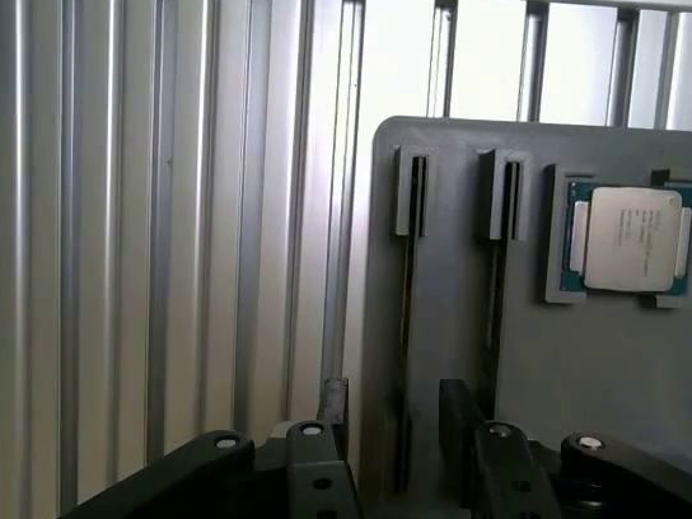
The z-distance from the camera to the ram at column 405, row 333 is 217 millimetres.
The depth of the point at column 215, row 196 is 223 millimetres.
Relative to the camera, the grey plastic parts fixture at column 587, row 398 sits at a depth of 219 millimetres.
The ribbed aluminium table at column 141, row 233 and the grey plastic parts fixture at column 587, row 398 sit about 212 millimetres from each other.
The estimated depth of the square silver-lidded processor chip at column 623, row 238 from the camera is 200 millimetres.
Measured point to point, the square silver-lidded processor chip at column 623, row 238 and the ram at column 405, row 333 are 98 millimetres apart.
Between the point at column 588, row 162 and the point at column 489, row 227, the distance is 59 millimetres.
